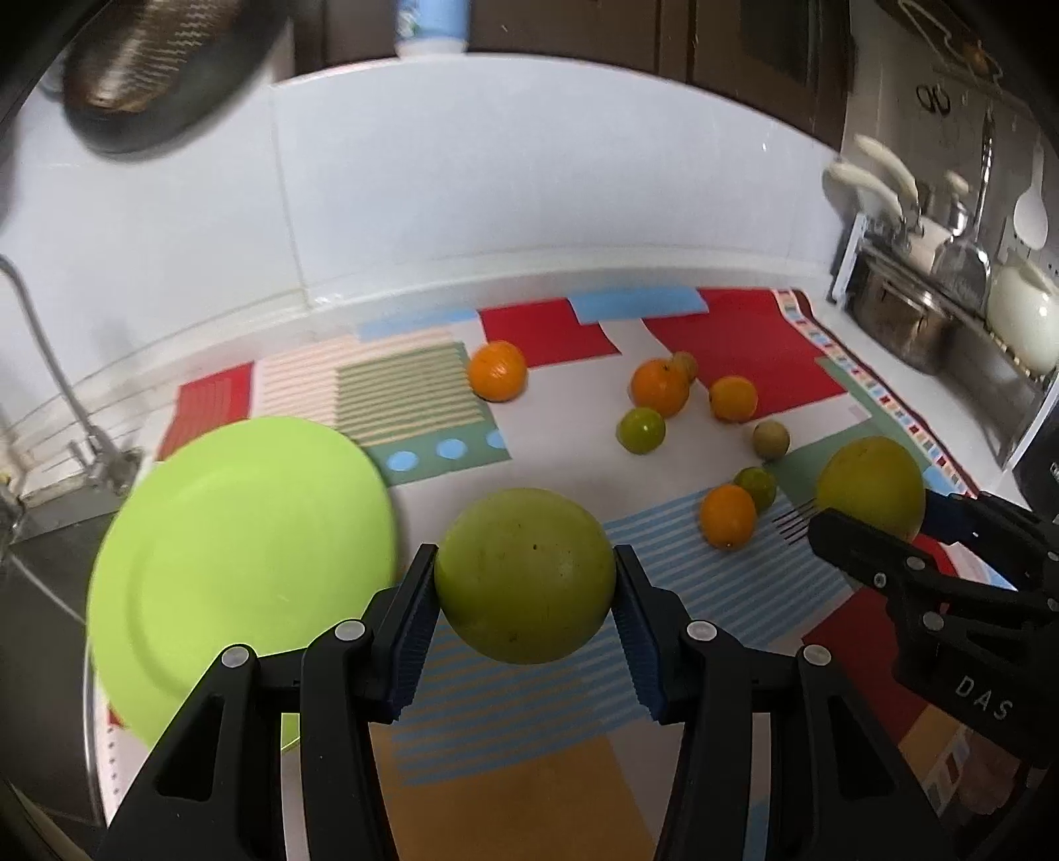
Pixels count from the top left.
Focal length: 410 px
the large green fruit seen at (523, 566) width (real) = 1.8 inches
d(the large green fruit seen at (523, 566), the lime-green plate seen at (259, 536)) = 7.2 inches
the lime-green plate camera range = 7.5 inches
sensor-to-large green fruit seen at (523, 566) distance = 3.4 inches
